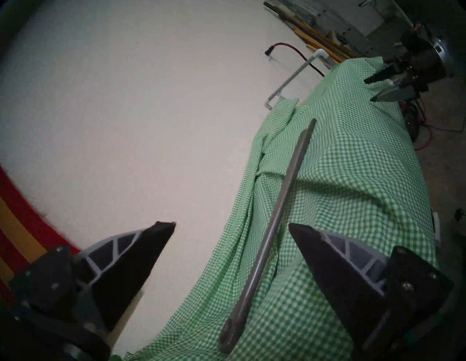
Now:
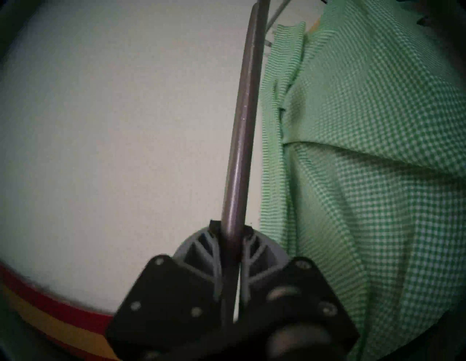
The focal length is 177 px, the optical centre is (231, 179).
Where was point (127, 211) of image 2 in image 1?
[132, 185]
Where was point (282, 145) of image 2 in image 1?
[255, 176]
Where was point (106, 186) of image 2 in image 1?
[125, 163]
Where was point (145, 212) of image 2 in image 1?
[144, 190]
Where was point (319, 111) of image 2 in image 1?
[281, 155]
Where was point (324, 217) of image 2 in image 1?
[264, 218]
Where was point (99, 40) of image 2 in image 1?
[153, 66]
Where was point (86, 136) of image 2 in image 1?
[124, 126]
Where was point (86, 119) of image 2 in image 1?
[128, 116]
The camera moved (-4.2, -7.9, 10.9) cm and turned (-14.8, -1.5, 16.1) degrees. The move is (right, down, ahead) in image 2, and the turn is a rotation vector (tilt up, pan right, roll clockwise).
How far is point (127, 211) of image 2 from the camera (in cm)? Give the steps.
Same point in image 1: (132, 185)
Lens distortion: too large to triangulate
Depth ≈ 28.5 cm
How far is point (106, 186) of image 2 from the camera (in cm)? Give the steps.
Same point in image 1: (125, 163)
Lens distortion: too large to triangulate
Depth ≈ 27.9 cm
